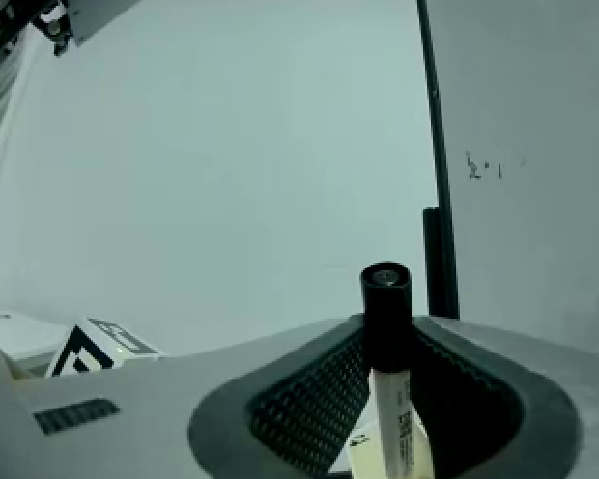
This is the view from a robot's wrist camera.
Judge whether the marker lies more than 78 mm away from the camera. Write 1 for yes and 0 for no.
1

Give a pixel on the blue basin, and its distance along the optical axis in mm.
not in the image

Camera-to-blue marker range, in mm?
blue marker not visible

